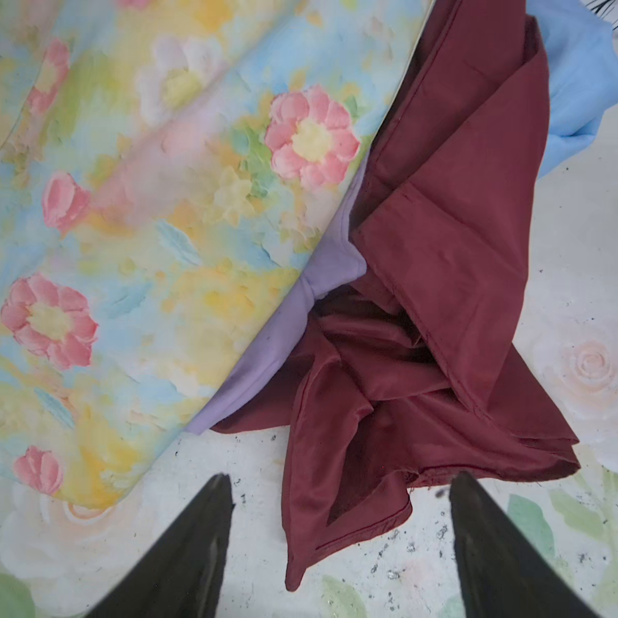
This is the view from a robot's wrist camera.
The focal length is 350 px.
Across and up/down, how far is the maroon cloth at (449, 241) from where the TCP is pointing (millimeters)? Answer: 65 mm right and 24 mm up, then it's aligned.
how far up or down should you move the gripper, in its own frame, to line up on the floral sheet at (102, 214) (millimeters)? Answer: The TCP, moving up or down in the tool frame to center on the floral sheet at (102, 214), needs to go 47 mm up.
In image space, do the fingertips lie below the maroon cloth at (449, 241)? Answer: Yes.
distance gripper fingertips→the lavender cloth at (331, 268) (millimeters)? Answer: Estimated at 139 mm.
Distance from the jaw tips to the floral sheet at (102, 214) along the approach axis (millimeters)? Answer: Looks like 103 mm.
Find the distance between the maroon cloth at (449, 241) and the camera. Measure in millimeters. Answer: Approximately 204 mm.
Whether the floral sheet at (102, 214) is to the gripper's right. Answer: no
